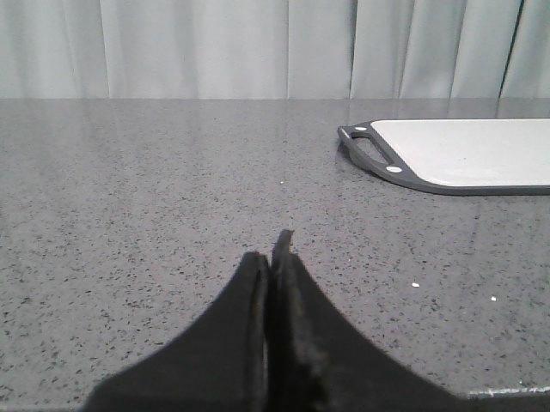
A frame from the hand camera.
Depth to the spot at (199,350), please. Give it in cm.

Roughly 6.9 cm from the viewpoint.

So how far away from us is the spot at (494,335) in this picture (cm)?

Close to 22.0 cm.

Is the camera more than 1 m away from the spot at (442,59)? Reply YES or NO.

NO

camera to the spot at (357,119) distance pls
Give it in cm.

63.7 cm or so.

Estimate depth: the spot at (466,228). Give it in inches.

I'd say 12.8 in.

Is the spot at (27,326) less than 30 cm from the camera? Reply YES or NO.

YES

